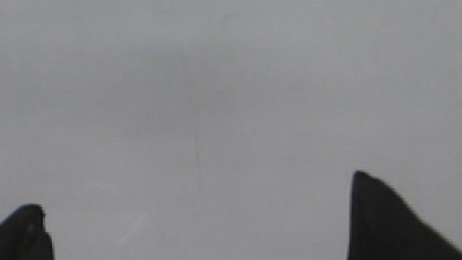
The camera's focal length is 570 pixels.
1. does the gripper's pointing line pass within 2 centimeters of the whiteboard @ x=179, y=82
No.
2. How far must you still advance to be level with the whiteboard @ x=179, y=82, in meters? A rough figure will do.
0.23 meters.
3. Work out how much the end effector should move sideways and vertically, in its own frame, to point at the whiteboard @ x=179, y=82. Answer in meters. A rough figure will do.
0.01 meters left, 0.05 meters down.
